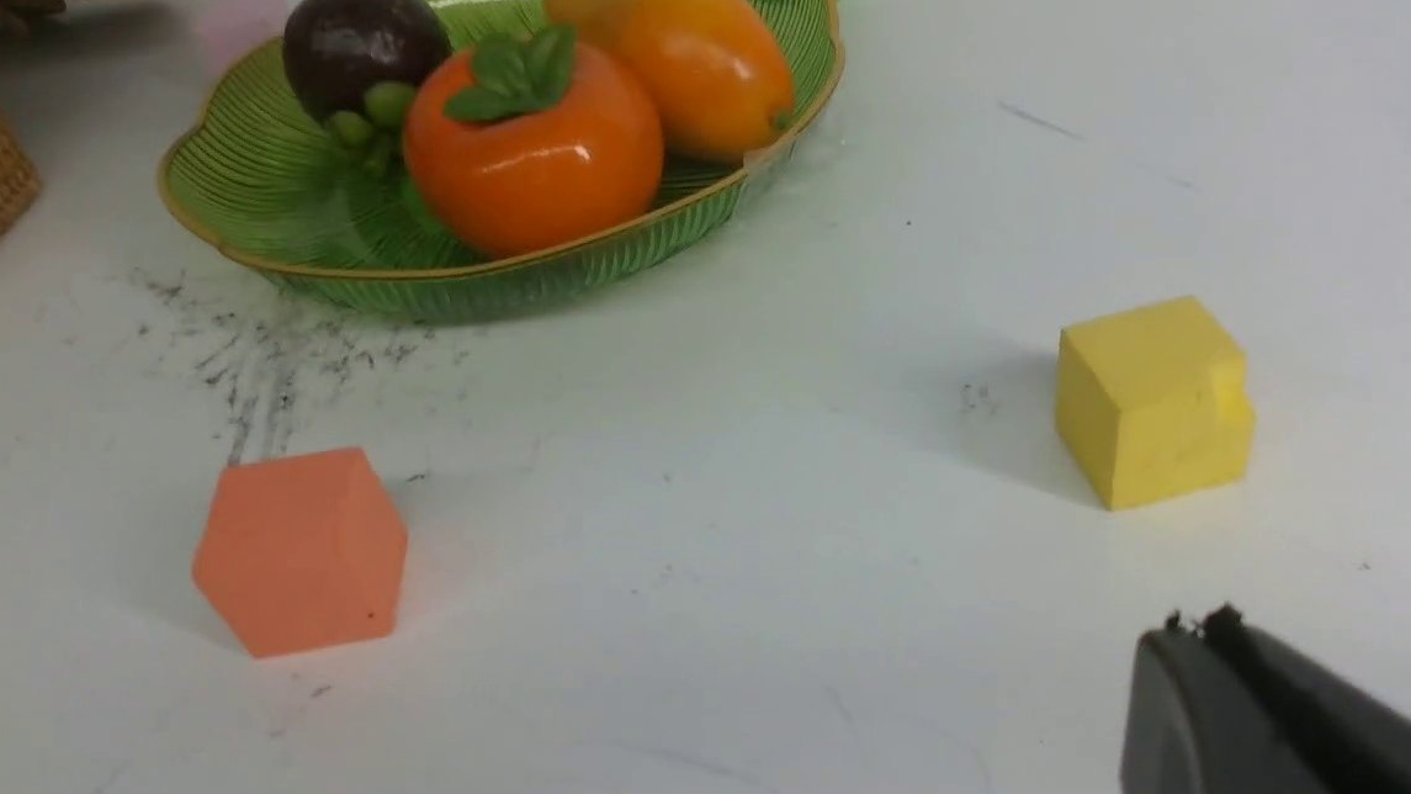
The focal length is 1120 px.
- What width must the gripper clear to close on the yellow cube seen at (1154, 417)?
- Maybe 4.8 centimetres.
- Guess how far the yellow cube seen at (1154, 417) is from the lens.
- Looks like 25.8 centimetres.
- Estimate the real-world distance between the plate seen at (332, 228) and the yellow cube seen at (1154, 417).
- About 29.8 centimetres apart.
